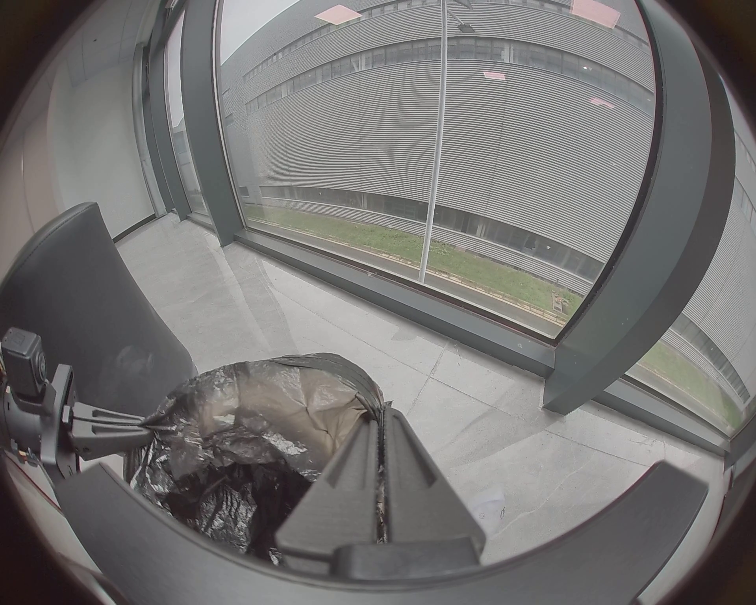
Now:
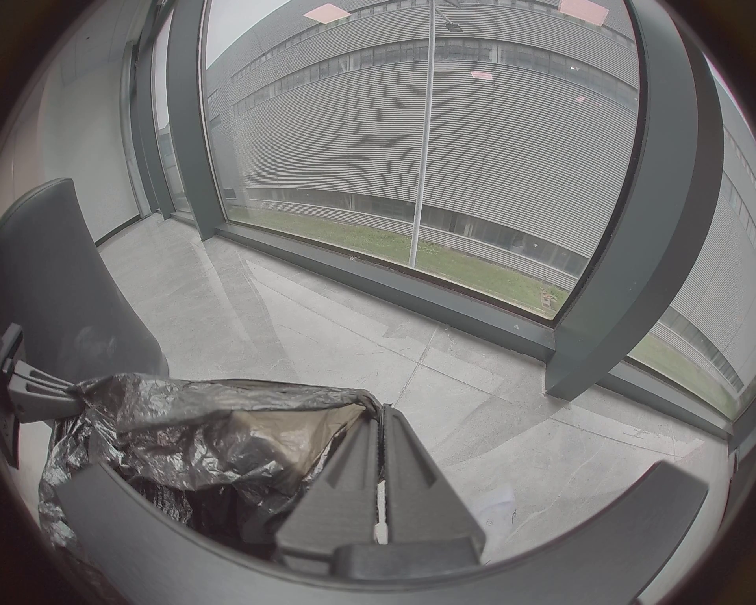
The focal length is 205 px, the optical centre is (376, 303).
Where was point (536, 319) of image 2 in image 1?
[539, 337]
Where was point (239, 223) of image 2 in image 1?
[258, 231]
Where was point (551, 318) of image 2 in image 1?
[553, 337]
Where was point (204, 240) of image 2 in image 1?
[224, 246]
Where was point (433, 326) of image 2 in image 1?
[443, 341]
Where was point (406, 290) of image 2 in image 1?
[420, 307]
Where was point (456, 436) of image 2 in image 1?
[459, 443]
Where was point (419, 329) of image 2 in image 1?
[430, 344]
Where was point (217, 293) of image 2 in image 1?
[241, 303]
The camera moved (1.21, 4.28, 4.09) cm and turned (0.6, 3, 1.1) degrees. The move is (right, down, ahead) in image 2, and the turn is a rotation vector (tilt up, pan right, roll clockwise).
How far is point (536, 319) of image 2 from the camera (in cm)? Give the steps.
Match in image 1: (539, 337)
Lens distortion: too large to triangulate
Depth ≈ 38.9 cm
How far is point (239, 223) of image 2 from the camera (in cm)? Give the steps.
Match in image 1: (258, 231)
Lens distortion: too large to triangulate
Depth ≈ 81.2 cm
